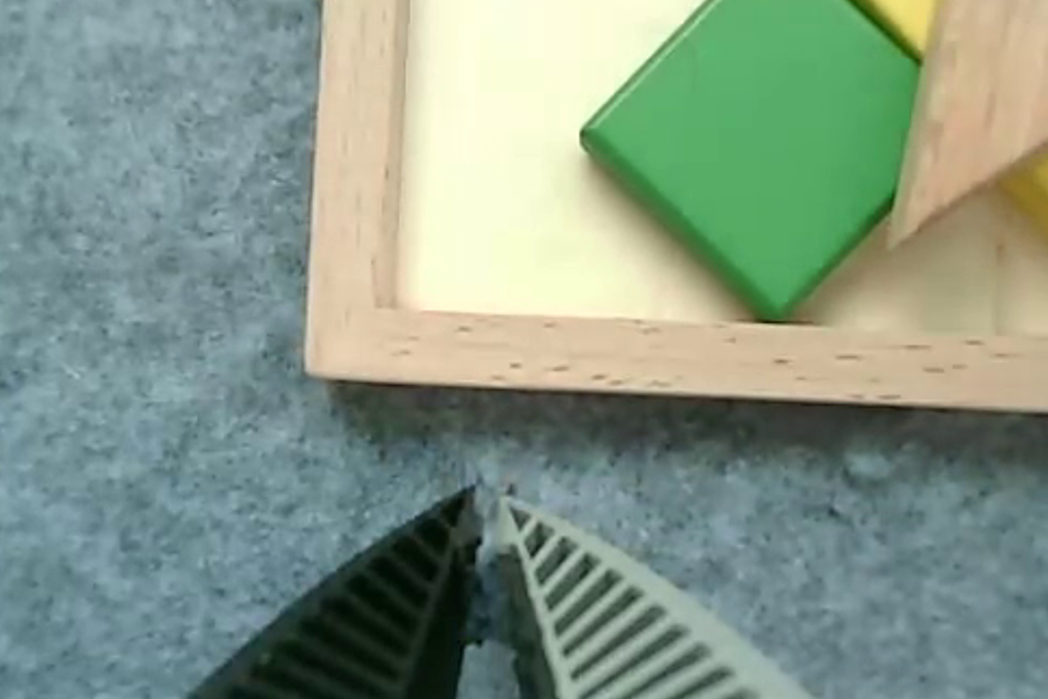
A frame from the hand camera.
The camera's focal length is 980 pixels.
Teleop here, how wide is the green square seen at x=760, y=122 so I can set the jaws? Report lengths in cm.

3.5 centimetres

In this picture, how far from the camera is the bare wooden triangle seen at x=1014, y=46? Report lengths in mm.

109 millimetres

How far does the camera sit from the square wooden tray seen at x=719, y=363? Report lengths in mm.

122 millimetres

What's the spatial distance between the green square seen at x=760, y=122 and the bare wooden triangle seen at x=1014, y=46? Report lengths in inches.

1.1 inches

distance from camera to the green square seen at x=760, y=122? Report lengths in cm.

11.9 centimetres

